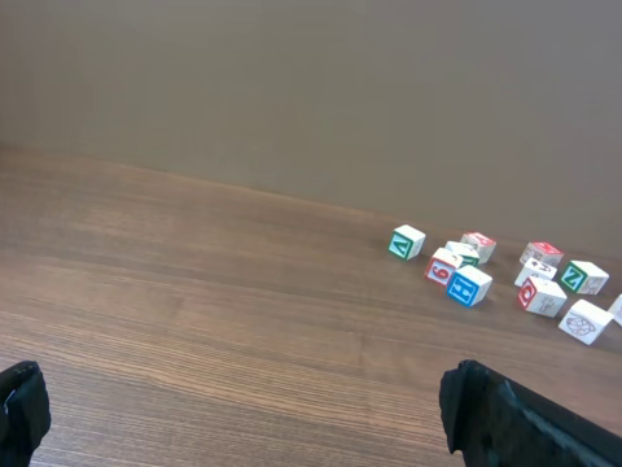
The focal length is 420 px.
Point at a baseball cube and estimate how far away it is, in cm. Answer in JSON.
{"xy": [407, 239], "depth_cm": 50.6}
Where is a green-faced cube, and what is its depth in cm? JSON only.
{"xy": [585, 278], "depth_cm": 50.2}
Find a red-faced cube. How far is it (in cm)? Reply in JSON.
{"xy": [445, 263], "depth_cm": 47.2}
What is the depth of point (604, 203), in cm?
57.9
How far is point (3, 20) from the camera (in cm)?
56.3
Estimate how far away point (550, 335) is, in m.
0.42
